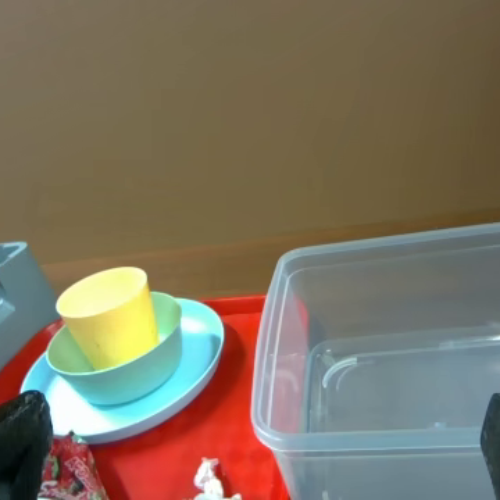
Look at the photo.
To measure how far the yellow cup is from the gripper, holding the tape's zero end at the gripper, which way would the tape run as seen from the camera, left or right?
Left

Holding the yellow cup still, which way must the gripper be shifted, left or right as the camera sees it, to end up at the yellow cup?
Left

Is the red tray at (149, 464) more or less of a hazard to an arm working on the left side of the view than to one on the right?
More

